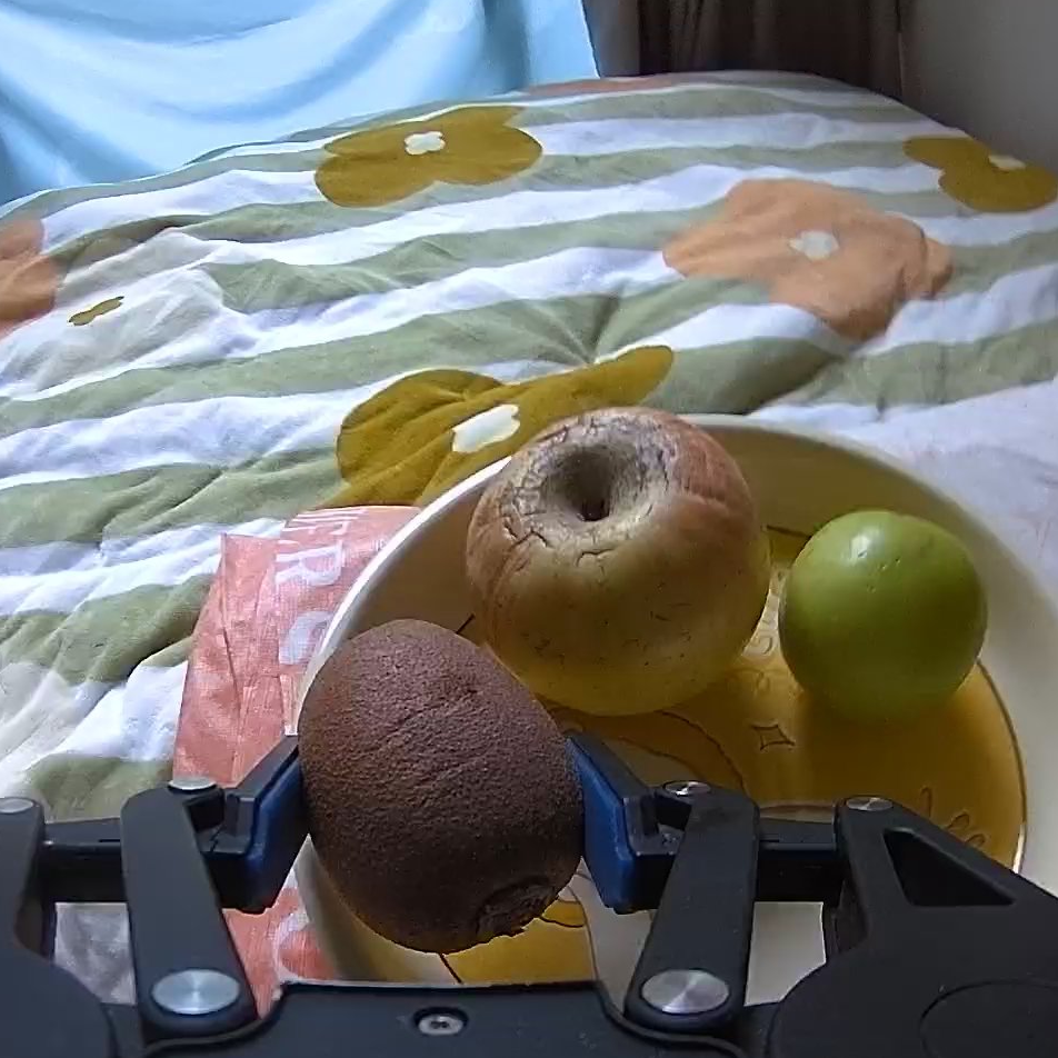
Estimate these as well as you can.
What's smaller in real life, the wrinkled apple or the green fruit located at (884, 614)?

the green fruit

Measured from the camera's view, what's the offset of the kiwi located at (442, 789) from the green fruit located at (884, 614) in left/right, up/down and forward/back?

left: 97 mm, down: 24 mm, back: 39 mm

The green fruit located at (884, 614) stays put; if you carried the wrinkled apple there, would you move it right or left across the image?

right

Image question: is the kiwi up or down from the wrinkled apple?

down

